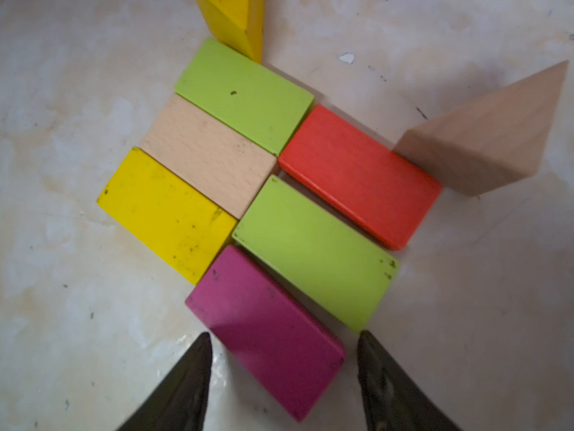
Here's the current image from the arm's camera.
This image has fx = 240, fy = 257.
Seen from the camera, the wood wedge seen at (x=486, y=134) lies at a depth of 0.08 m.
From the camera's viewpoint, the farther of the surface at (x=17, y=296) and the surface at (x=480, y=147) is the surface at (x=17, y=296).
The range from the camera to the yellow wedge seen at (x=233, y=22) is 0.10 m.
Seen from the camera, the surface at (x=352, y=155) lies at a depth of 0.10 m.
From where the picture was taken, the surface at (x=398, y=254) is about 0.11 m away.
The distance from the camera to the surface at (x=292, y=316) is 0.09 m.
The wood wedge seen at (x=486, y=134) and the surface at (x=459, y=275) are 0.05 m apart.
